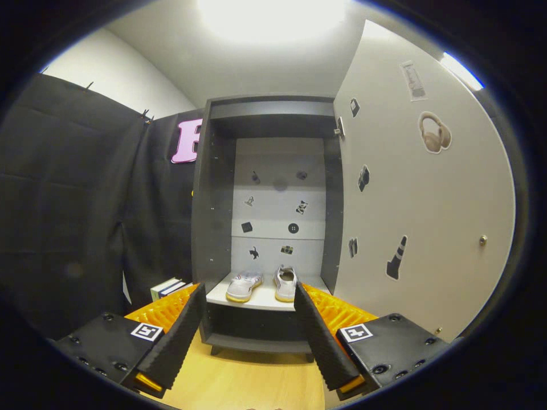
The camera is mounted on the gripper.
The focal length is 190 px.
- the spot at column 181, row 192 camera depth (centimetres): 73.2
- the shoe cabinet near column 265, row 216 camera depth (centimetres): 68.1
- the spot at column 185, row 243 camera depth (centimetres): 69.6
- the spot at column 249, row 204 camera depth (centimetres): 69.2
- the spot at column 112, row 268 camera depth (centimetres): 60.6
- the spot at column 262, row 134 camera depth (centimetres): 63.7
